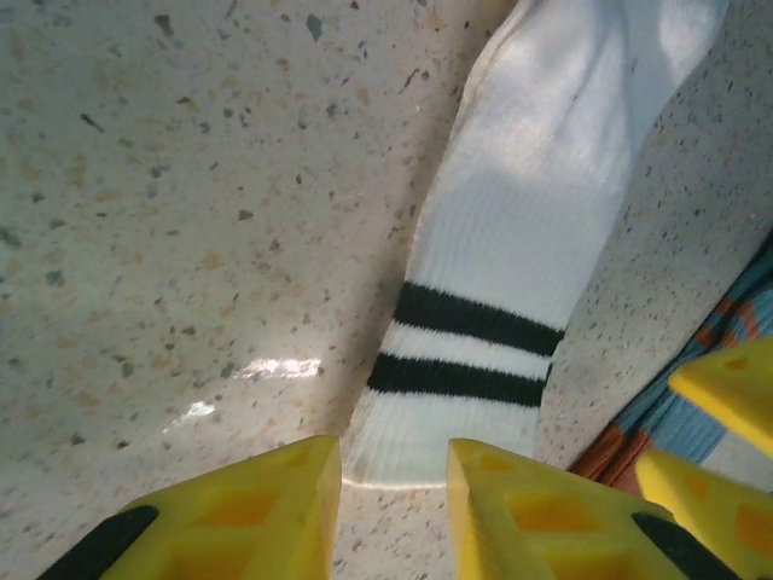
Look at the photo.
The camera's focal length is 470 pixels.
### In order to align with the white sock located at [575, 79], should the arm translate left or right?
right

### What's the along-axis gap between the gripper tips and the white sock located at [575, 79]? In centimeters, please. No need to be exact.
6

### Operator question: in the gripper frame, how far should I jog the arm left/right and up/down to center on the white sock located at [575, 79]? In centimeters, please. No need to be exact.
right by 5 and up by 7

